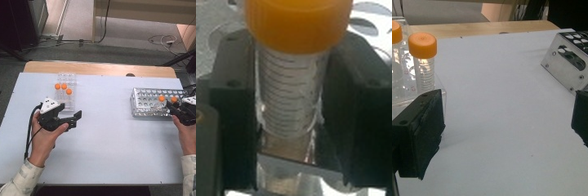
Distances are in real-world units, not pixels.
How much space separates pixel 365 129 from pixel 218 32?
7.2 cm

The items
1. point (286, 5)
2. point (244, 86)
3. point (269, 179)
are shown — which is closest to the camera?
point (286, 5)

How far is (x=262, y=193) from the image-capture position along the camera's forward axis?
5.19 inches

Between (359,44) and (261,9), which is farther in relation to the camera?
(359,44)

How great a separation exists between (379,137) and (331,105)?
0.052 feet

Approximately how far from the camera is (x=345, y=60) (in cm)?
8.6

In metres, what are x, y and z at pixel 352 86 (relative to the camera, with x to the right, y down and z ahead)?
(0.012, -0.002, 0.079)

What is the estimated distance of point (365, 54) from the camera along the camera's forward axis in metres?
0.09

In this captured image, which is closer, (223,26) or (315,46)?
(315,46)

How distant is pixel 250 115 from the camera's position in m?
0.08

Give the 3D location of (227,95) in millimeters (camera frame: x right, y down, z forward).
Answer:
(-14, -1, 75)

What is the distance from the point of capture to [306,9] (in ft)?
0.17

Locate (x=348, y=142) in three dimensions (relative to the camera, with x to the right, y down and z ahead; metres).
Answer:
(0.012, 0.010, 0.084)

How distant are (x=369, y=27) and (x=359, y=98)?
2.76 inches

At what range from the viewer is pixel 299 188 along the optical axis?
5.09 inches

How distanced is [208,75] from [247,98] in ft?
0.14

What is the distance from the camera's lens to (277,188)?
0.425 ft

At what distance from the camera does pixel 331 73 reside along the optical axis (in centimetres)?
9.2

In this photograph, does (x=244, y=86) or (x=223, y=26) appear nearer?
(x=244, y=86)

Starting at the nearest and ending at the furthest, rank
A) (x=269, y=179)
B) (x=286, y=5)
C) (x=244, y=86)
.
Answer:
(x=286, y=5) → (x=244, y=86) → (x=269, y=179)

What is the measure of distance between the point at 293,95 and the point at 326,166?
24 mm

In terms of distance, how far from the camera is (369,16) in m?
0.14
